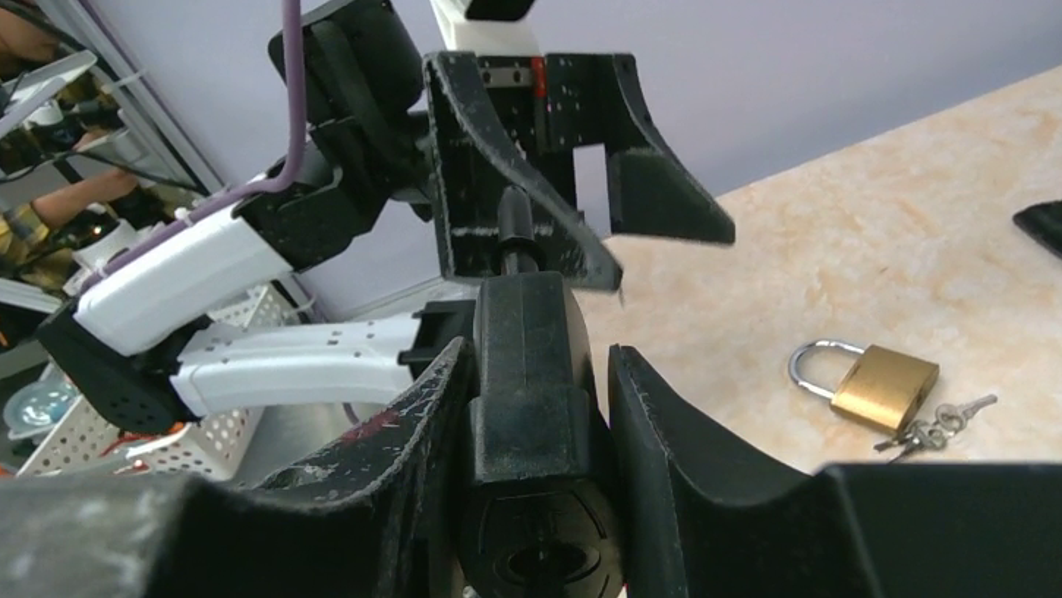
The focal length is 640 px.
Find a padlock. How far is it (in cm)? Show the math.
Location: (886, 384)
Edge pixels: (790, 358), (922, 402)
Span in pixels = √((922 - 790)² + (402 - 358)²) = 139 px
Real span ≈ 10.5 cm
Distance = focal length × real span / span in pixels = 640 × 10.5 / 139 = 48.3 cm
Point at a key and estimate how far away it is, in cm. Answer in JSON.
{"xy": [951, 414], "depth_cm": 43.4}
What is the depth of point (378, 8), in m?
0.331
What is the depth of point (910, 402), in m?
0.436
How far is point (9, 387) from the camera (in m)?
2.734
